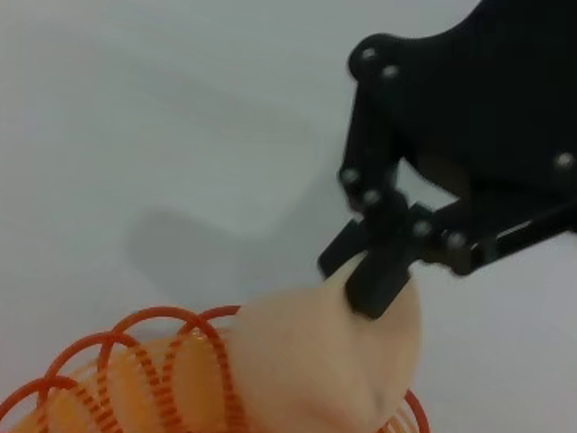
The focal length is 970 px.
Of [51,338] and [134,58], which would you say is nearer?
[51,338]

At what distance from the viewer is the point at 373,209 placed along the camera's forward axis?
298 mm

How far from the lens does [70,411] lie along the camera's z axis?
0.321 meters

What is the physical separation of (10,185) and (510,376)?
9.92 inches

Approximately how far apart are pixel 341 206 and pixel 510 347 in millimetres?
117

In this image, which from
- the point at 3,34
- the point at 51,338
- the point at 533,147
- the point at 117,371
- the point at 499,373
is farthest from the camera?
the point at 3,34

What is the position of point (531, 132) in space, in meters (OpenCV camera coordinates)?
(0.068, -0.024, 0.279)

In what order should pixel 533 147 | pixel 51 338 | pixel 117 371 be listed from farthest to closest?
1. pixel 51 338
2. pixel 117 371
3. pixel 533 147

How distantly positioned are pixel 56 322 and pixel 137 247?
0.215 ft

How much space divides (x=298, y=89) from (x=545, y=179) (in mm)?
365

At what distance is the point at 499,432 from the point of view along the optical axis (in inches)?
16.80

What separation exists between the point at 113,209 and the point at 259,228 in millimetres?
75

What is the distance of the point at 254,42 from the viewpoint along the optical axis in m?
0.664

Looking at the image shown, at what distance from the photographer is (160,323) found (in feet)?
1.366

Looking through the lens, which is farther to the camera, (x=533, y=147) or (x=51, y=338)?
(x=51, y=338)

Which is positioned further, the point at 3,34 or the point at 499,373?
the point at 3,34

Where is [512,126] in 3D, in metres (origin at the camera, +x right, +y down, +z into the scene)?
(0.064, -0.026, 0.281)

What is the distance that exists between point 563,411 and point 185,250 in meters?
0.187

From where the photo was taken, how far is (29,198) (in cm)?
45.7

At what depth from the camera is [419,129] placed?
0.944ft

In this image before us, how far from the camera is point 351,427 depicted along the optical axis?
301mm

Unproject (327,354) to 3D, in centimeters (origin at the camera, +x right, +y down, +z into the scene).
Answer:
(1.2, 4.2, 29.6)

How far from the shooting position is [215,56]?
0.630 meters
